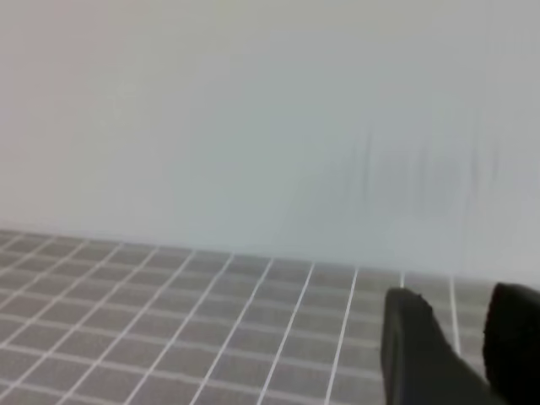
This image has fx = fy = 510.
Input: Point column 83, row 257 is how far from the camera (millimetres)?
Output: about 606 mm
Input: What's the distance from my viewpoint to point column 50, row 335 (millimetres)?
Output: about 461 mm
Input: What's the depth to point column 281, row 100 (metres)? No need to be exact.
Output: about 0.52 m
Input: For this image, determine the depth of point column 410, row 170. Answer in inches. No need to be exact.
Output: about 20 in
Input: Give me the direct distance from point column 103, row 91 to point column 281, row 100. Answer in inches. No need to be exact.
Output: about 8 in
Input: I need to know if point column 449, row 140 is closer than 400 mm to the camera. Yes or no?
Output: no
